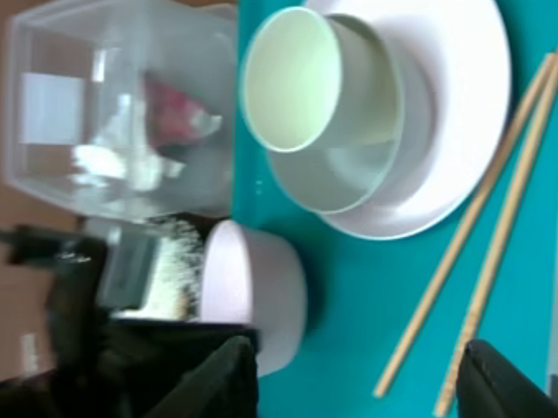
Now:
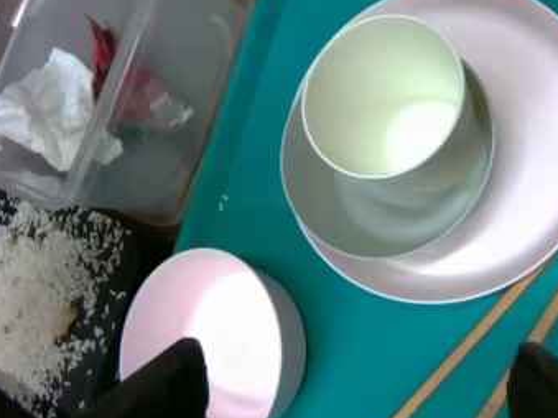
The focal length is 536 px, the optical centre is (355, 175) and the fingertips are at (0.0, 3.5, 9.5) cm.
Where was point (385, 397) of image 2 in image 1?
[392, 322]
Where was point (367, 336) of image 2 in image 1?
[367, 275]
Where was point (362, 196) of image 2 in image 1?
[343, 156]
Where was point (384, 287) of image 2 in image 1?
[372, 230]
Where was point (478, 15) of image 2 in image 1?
out of view
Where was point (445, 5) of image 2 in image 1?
out of view
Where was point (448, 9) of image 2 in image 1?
out of view
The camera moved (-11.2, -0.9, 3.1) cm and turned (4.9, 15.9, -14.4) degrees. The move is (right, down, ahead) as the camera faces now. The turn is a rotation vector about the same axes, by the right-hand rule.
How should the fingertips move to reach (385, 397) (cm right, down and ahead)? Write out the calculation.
In image 1: (392, 322)
Lens distortion: small
With the camera's turn undone = (392, 322) rotated by (-4.9, -15.9, 14.4) degrees = (195, 363)
Disparity in x = 195 - 385 = -190 px
Pixels from centre = 195 - 355 = -160 px
Depth = (focal length · move right - pixels from centre · move ahead) / disparity = (536 · (-11.2) - (-160) · 3.1) / (-190) = (-6003.2 - (-496)) / (-190) = -5507.2 / (-190) = 29.0 cm
Right of the camera = (x - centre x) · depth / focal length = (385 - 355) · 29.0 / 536 = 1.6 cm
Down from the camera = (y - centre y) · depth / focal length = (397 - 175) · 29.0 / 536 = 12.0 cm
Offset = (right, down, depth) - fingertips = (1.6, 12.0, 29.0) - (0.0, 3.5, 9.5) = (1.6, 8.5, 19.5) cm
If I closed now, would that point be between the fingertips? no
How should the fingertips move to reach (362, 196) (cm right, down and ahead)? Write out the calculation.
In image 1: (343, 156)
Lens distortion: small
With the camera's turn undone = (343, 156) rotated by (-4.9, -15.9, 14.4) degrees = (190, 180)
Disparity in x = 190 - 362 = -172 px
Pixels from centre = 190 - 355 = -165 px
Depth = (focal length · move right - pixels from centre · move ahead) / disparity = (536 · (-11.2) - (-165) · 3.1) / (-172) = (-6003.2 - (-511.5)) / (-172) = -5491.7 / (-172) = 31.9 cm
Right of the camera = (x - centre x) · depth / focal length = (362 - 355) · 31.9 / 536 = 0.4 cm
Down from the camera = (y - centre y) · depth / focal length = (196 - 175) · 31.9 / 536 = 1.2 cm
Offset = (right, down, depth) - fingertips = (0.4, 1.2, 31.9) - (0.0, 3.5, 9.5) = (0.4, -2.3, 22.4) cm
If I closed now, would that point be between the fingertips? no
